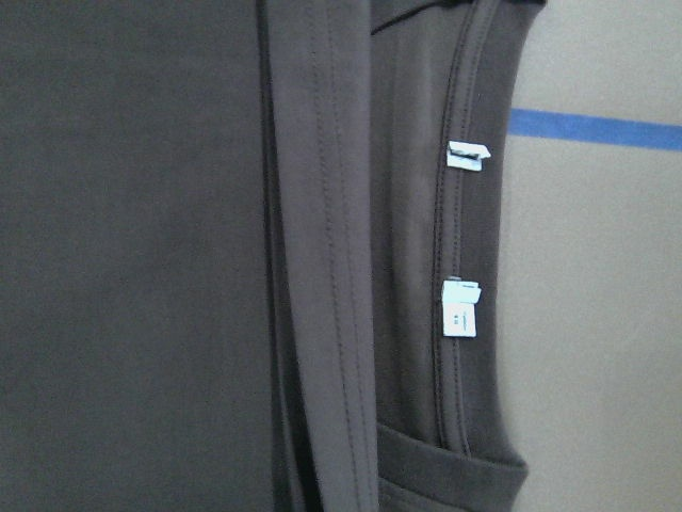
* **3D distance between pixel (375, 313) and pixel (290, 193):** 5.0 centimeters
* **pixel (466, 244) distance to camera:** 17.4 centimeters
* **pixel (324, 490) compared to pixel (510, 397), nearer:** Pixel (324, 490)
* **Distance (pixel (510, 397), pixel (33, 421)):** 15.7 centimeters
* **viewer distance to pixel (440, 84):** 17.6 centimeters
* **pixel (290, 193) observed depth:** 16.1 centimeters
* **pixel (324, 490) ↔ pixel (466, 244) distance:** 9.3 centimeters
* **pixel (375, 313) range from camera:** 16.9 centimeters
